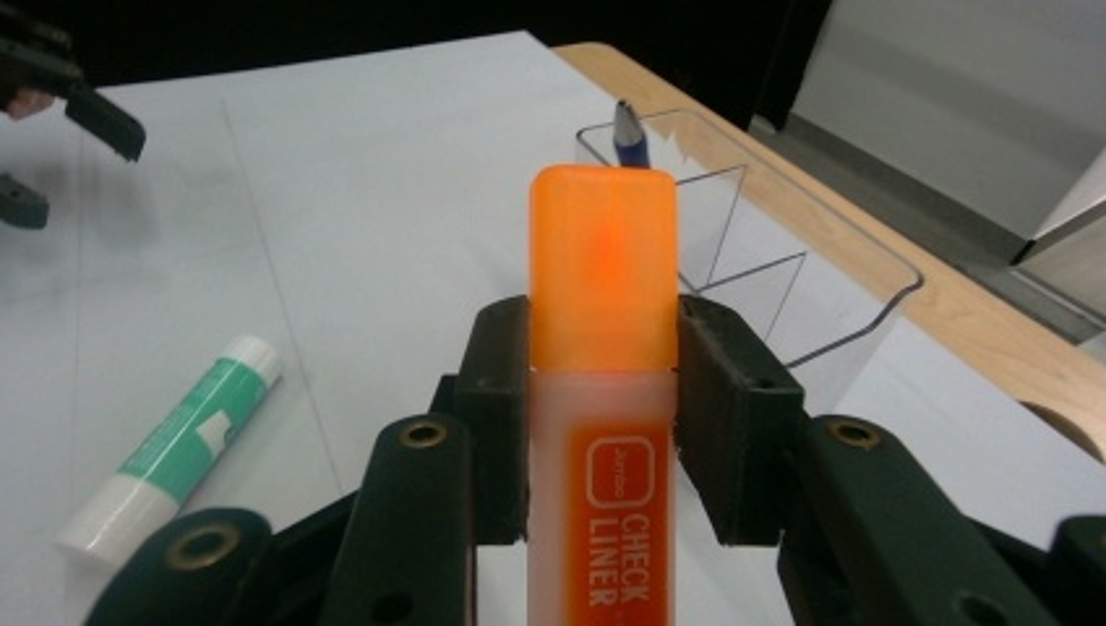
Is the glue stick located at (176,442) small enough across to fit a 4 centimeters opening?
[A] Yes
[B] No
A

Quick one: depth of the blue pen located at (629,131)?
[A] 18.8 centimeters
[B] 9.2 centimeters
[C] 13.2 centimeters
A

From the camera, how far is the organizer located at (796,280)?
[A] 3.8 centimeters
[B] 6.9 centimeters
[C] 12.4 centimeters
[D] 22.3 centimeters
D

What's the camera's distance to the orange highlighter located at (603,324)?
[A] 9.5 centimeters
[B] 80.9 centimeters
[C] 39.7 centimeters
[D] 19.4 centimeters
A

